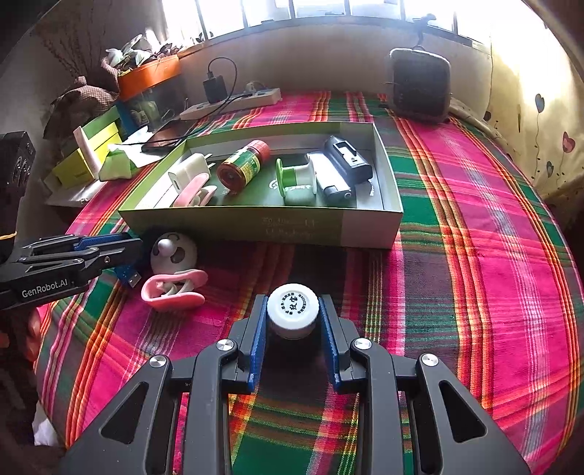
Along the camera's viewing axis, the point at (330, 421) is 3.3 inches out.
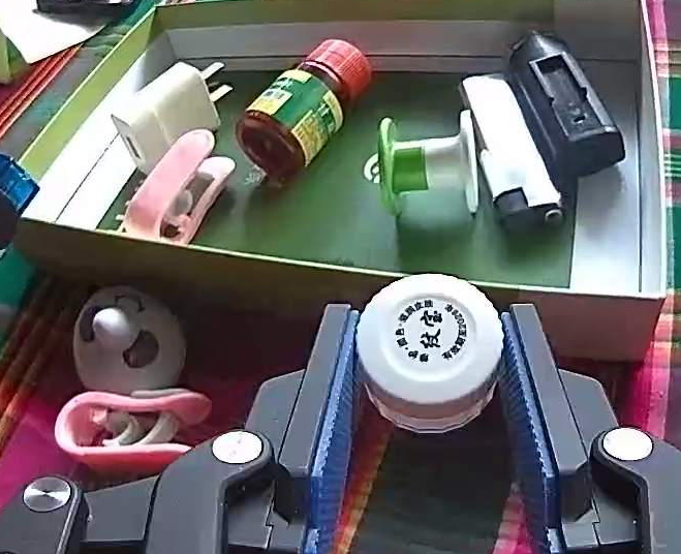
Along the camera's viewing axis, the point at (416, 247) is 8.4 inches out.
